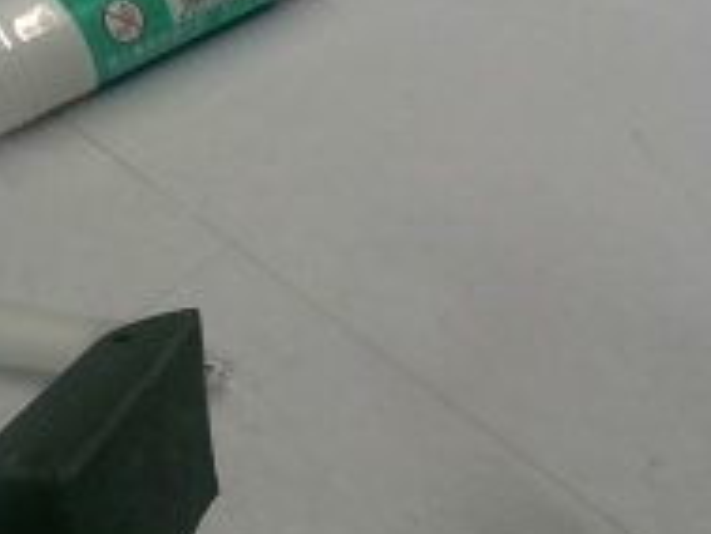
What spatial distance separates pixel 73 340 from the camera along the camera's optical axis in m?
0.149

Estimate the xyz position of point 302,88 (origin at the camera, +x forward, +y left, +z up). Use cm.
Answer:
(20.4, 1.2, 4.3)

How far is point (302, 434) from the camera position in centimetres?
14.3

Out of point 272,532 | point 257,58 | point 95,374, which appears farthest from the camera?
point 257,58

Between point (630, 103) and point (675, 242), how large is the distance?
0.046 metres

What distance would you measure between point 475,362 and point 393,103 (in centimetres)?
7.6

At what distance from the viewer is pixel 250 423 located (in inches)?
5.69

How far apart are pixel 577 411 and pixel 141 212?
0.325ft

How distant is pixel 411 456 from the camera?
139 mm

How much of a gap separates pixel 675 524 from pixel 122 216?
0.409ft

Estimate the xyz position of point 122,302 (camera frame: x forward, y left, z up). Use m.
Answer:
(0.163, 0.045, -0.007)

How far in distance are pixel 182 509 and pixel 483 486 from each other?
6.3 cm

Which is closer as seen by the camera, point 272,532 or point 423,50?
point 272,532

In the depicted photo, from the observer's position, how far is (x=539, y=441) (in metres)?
0.140

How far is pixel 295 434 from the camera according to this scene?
0.468 feet

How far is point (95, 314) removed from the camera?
16.1 centimetres

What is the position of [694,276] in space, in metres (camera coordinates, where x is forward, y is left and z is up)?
(0.164, -0.070, -0.002)

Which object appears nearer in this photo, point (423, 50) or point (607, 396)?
point (607, 396)

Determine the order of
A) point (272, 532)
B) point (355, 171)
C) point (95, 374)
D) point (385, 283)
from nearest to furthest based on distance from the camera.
point (95, 374) → point (272, 532) → point (385, 283) → point (355, 171)

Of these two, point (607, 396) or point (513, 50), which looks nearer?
point (607, 396)

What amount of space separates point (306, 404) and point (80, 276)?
5.5 centimetres

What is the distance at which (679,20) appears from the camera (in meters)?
0.221

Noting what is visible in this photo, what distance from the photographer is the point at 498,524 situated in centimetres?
13.1
